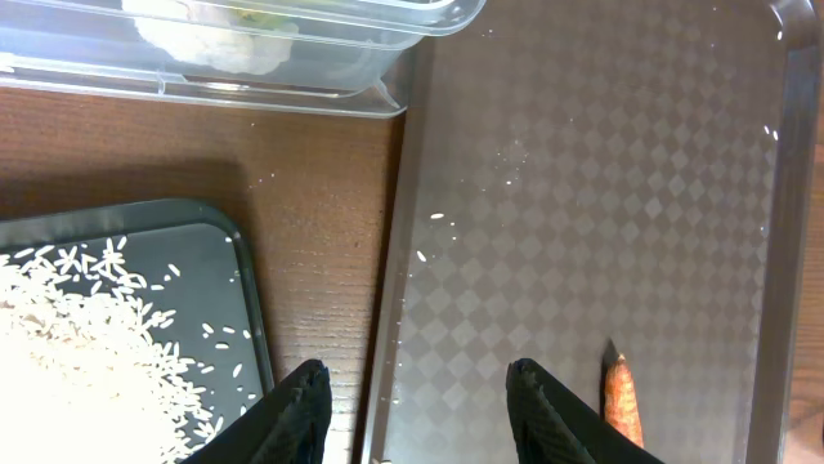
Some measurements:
how far left right up down to get on the carrot at (622, 416)
A rough figure will do. Tell me briefly.
Answer:
Adjust 124 mm right and 134 mm down.
Does the end effector need a leftward or rightward shift to align with the brown serving tray at (599, 219)? Tell me briefly.
Answer:
I'm going with right.
how far forward must the claw go to be level with the carrot at (622, 416)
A rough figure will do. Tell me briefly.
Answer:
Approx. 102 mm.
